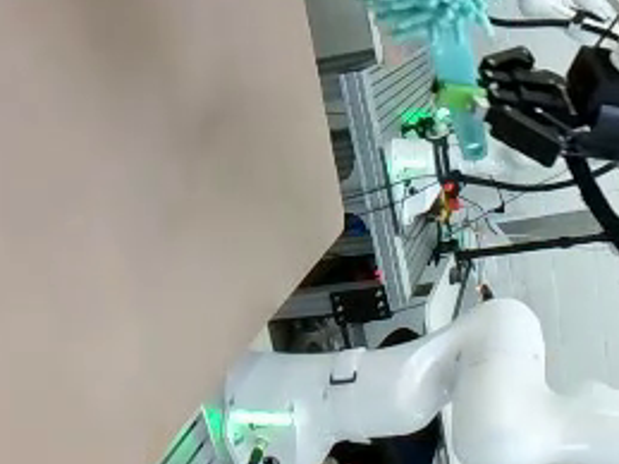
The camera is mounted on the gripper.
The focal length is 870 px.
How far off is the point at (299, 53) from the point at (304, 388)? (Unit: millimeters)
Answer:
414 mm
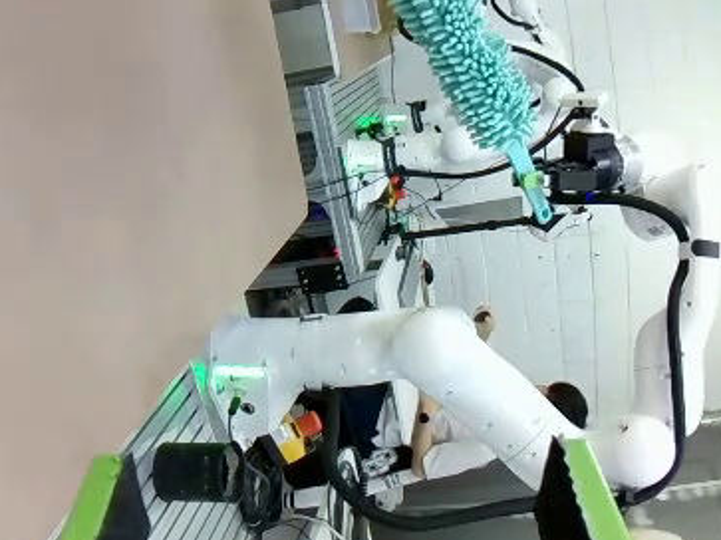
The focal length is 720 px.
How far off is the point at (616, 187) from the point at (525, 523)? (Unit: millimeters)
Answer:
2737 mm
